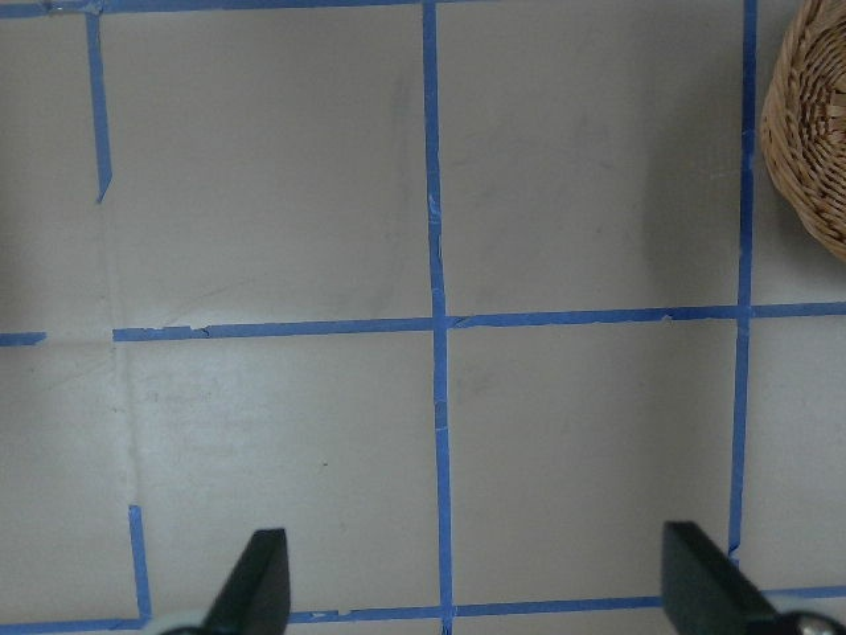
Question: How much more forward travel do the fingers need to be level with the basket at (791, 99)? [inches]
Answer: 9.5in.

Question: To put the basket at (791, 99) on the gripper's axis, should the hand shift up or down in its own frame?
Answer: Up.

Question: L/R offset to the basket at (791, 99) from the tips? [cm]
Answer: Right by 21.9cm.

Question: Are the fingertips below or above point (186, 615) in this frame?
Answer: Above.

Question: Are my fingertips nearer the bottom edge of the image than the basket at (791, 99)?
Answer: Yes.

